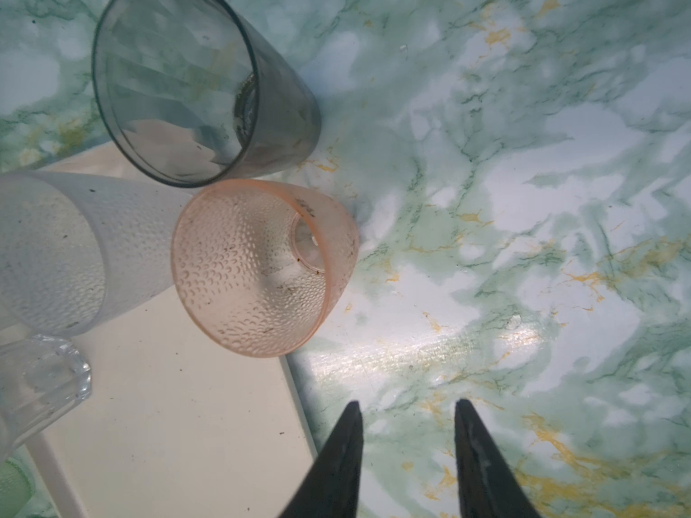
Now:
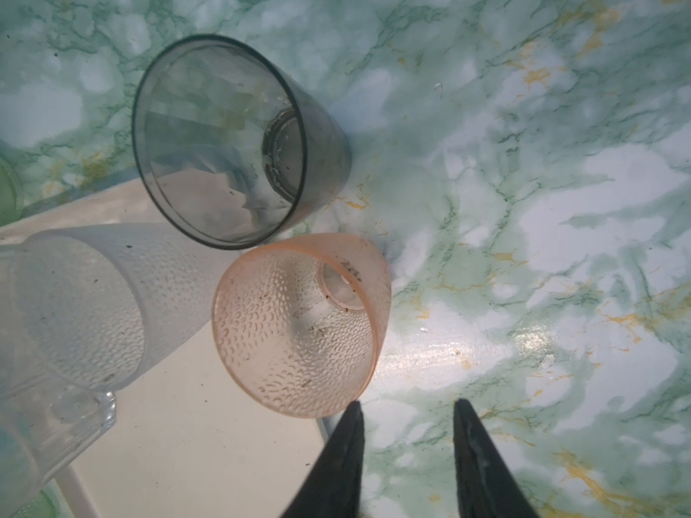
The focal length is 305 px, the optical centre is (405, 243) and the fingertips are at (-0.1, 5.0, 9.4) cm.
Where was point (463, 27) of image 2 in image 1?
out of view
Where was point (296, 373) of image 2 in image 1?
[259, 322]
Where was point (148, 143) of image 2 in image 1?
[110, 87]
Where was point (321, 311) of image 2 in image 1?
[292, 273]
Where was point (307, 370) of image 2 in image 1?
[271, 321]
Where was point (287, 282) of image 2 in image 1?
[255, 240]
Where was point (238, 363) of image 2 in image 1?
[199, 306]
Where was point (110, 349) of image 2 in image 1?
[77, 302]
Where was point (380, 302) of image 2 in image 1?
[344, 253]
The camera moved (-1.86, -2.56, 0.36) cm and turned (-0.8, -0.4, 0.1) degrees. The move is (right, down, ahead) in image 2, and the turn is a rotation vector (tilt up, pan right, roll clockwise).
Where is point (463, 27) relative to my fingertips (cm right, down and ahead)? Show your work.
Same point in image 1: out of view, so can't triangulate
Estimated depth: about 16.4 cm
Right of the camera: about 3.0 cm
Down from the camera: about -10.9 cm
Offset = (right, down, depth) - fingertips = (3.0, -10.9, 16.4) - (-0.1, 5.0, 9.4) = (3.1, -15.9, 7.0) cm
Between the fingers? no
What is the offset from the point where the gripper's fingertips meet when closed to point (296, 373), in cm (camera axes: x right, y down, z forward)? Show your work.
Same point in image 1: (259, 322)
Lens distortion: small
With the camera's turn undone = (259, 322) rotated by (0.8, 0.4, -0.1) degrees = (262, 317)
Shift in y = 317 - 373 = -56 px
Pixels from centre = 317 - 243 = 74 px
Depth = (focal length * move down - pixels from centre * move ahead) / shift = (305 * (-2.56) - 74 * 0.36) / (-56) = (-780.8 - 26.64) / (-56) = -807.44 / (-56) = 14.4 cm
Right of the camera: about -5.2 cm
Down from the camera: about 5.8 cm
Offset = (right, down, depth) - fingertips = (-5.2, 5.8, 14.4) - (-0.1, 5.0, 9.4) = (-5.1, 0.8, 5.0) cm
Between the fingers? no
